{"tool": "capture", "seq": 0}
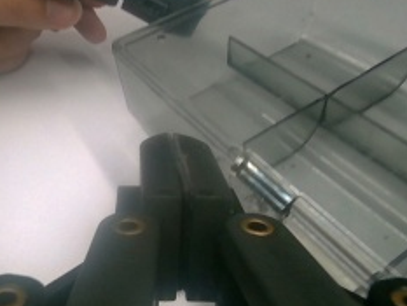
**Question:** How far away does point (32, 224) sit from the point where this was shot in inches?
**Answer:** In this image, the depth of point (32, 224) is roughly 6in.

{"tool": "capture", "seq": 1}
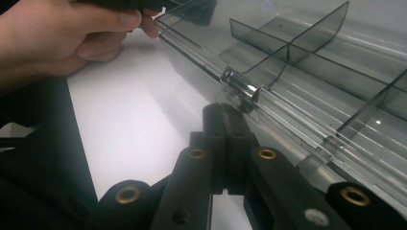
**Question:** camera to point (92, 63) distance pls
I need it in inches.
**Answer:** In camera coordinates, point (92, 63) has a depth of 9in.

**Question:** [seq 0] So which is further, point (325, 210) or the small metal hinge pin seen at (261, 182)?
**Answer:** Out of point (325, 210) and the small metal hinge pin seen at (261, 182), the one further from the camera is point (325, 210).

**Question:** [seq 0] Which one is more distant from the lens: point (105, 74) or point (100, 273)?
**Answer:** Between point (105, 74) and point (100, 273), the object deeper in the scene is point (105, 74).

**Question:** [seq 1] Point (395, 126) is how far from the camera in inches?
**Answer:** Seen from the camera, point (395, 126) lies at a depth of 4in.

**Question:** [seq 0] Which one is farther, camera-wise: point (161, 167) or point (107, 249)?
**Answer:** Comparing how far point (161, 167) and point (107, 249) are from the camera, the farther is point (161, 167).

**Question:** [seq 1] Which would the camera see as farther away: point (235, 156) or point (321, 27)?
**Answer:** In terms of distance to the camera, between point (235, 156) and point (321, 27) the larger belongs to point (321, 27).

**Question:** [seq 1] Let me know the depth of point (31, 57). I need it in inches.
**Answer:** Measured from the camera, point (31, 57) is 8in away.

